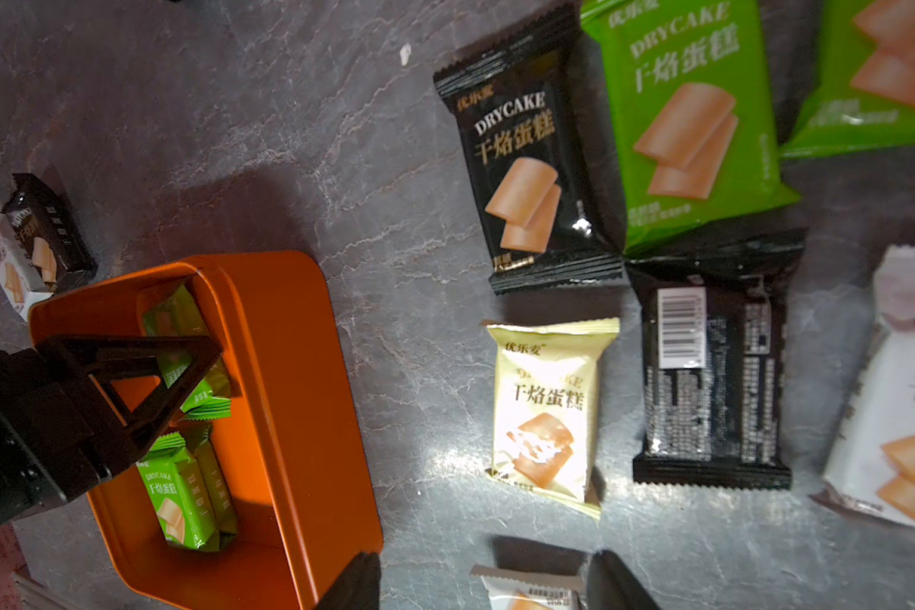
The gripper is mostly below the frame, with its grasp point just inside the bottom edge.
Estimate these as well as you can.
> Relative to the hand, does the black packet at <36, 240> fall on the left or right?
left
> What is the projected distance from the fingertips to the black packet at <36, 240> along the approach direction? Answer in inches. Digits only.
9.3
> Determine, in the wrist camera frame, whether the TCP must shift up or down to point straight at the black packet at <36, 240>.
up
